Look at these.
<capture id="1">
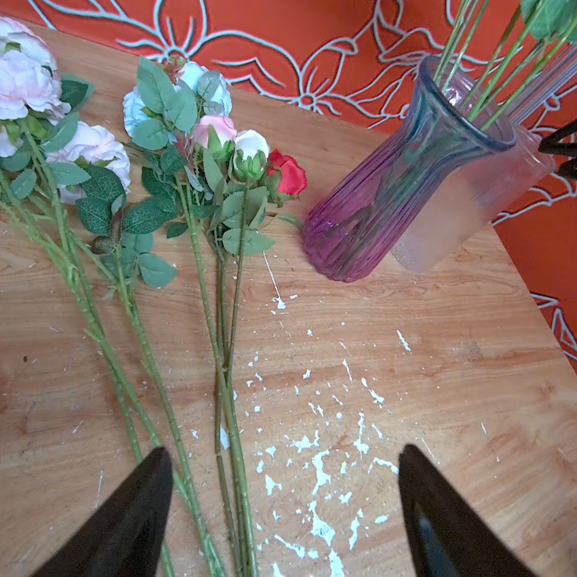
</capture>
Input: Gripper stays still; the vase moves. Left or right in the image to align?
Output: left
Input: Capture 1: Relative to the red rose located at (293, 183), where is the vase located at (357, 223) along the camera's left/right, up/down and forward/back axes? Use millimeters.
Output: 68 to the right, 58 down, 65 back
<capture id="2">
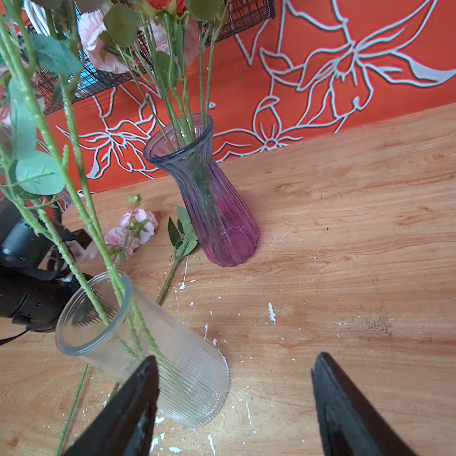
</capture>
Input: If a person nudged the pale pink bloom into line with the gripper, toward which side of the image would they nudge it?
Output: right
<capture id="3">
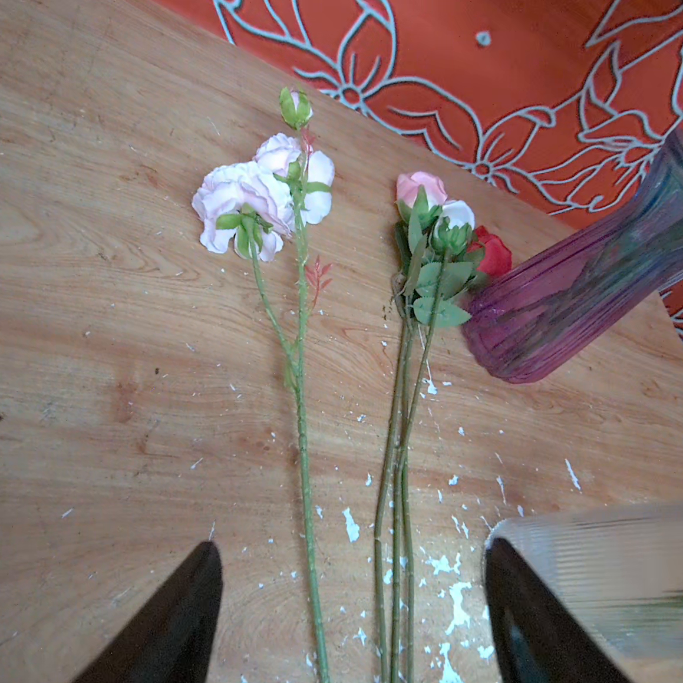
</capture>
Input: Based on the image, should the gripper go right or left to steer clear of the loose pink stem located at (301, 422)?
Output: right
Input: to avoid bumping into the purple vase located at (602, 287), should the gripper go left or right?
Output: left
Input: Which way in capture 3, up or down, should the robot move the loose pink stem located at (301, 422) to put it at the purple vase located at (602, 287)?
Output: up
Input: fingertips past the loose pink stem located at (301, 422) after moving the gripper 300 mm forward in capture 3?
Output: Yes
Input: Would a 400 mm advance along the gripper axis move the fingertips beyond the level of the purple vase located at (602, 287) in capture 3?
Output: Yes
